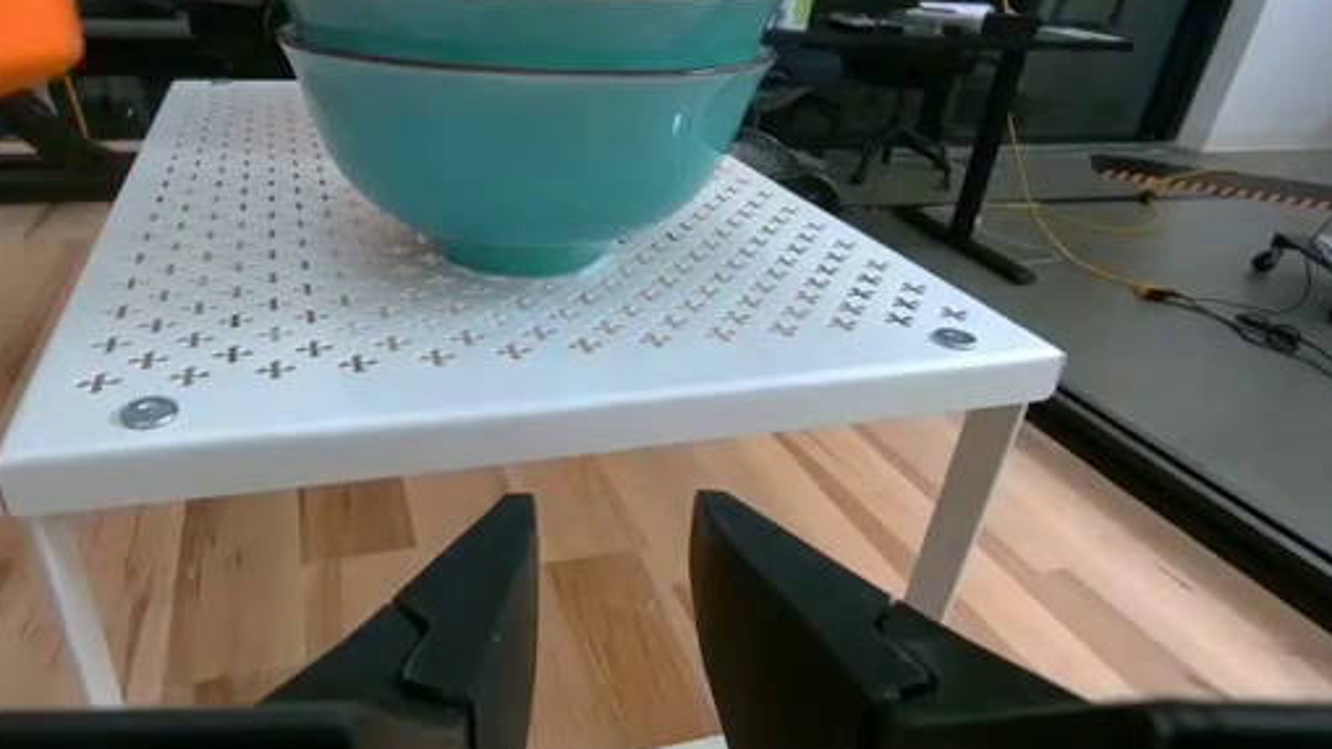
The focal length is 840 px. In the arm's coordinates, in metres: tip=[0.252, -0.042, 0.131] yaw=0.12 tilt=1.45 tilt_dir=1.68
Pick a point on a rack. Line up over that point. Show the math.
Rack: pixel (527, 339)
Spot straight below the gripper: below the picture
Error right in the picture ≈ -0.013 m
Error up in the picture ≈ 0.081 m
Picture right, in the arm's axes = (cos(yaw), sin(yaw)) = (cos(0.12), sin(0.12)) = (0.993, 0.120)
Picture up, in the arm's axes = (-sin(yaw), cos(yaw)) = (-0.120, 0.993)
Move = error right * picture right + error up * picture up = -0.013 * (0.993, 0.120) + 0.081 * (-0.120, 0.993) = (-0.023, 0.079) m
Goal = tip + move = (0.252, -0.042) + (-0.023, 0.079) = (0.229, 0.037) m
Distance to move = sqrt((-0.023)^2 + 0.079^2) = 0.082 m
Already lined up (within 0.02 m)? 0.082 >= 0.02, so no
